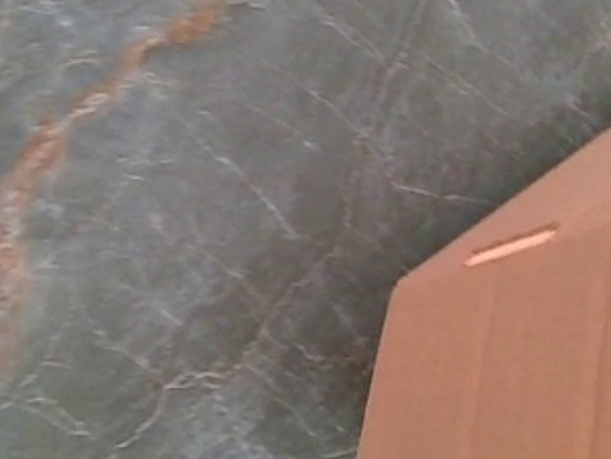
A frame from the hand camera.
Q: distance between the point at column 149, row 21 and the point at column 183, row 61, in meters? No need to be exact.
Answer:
Roughly 0.01 m.
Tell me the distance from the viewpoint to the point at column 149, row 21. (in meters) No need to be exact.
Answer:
Its depth is about 0.15 m.
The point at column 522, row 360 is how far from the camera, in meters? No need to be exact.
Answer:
0.12 m from the camera.
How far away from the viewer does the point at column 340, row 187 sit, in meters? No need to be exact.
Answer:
Estimated at 0.17 m.
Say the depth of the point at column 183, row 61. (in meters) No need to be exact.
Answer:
0.15 m or so.
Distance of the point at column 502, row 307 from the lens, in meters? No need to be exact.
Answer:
Roughly 0.12 m from the viewpoint.
